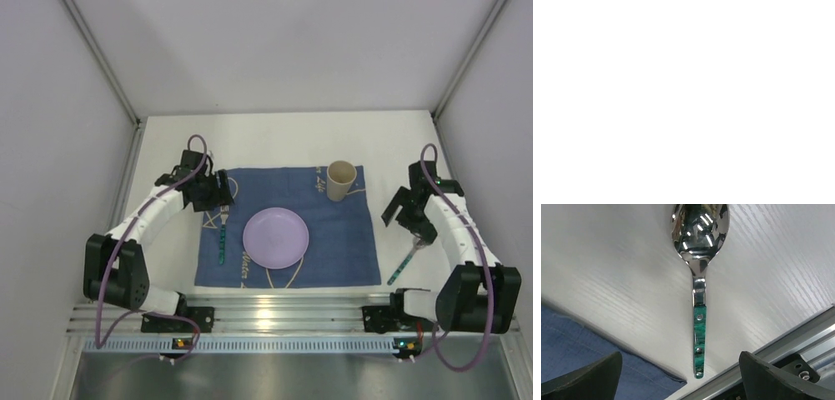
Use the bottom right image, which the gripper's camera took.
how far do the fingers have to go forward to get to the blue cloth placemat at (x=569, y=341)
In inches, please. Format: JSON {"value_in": 1.6}
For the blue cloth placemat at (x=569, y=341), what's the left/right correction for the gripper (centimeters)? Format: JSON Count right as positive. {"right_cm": -11.8}
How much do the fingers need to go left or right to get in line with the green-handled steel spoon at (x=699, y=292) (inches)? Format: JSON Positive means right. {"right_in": 0.6}
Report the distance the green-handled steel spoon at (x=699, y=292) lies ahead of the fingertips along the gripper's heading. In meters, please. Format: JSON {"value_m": 0.057}
